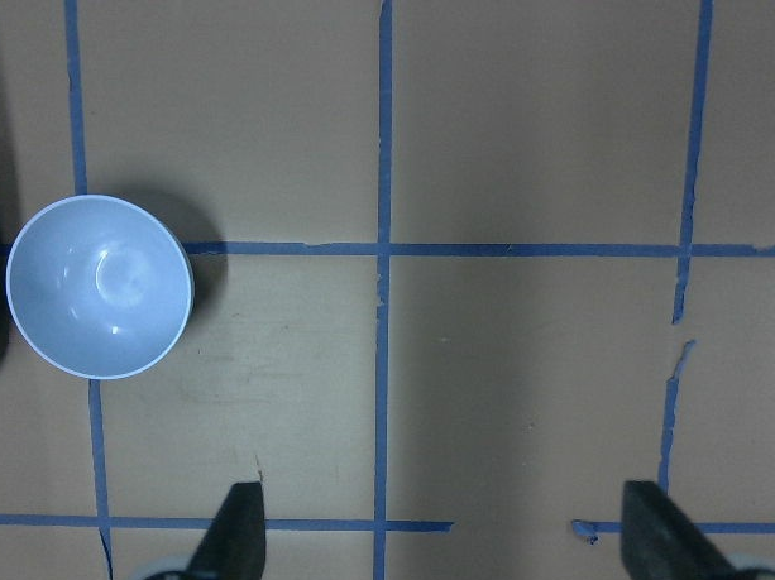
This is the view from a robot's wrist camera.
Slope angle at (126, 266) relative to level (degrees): 4
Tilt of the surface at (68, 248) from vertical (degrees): 36
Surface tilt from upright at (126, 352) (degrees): 25
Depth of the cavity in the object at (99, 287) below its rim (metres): 0.05
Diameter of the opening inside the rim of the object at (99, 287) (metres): 0.13
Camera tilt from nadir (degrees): 8
